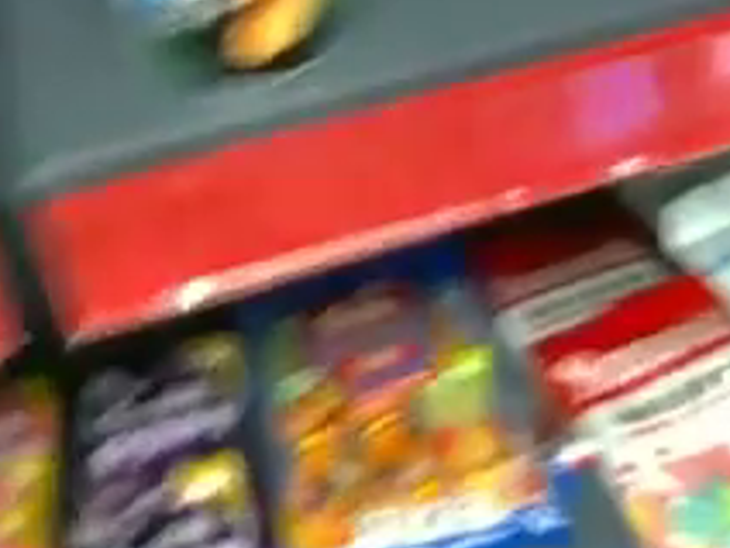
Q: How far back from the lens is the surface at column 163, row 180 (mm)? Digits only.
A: 305
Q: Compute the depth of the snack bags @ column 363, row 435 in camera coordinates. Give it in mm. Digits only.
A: 682
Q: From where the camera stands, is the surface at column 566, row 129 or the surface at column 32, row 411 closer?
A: surface at column 566, row 129
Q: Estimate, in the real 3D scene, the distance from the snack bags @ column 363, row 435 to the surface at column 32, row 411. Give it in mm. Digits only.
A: 221
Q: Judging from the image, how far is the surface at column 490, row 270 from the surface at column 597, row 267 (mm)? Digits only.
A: 72
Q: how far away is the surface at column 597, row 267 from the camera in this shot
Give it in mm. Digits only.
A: 760
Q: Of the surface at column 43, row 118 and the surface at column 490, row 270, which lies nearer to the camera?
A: surface at column 43, row 118
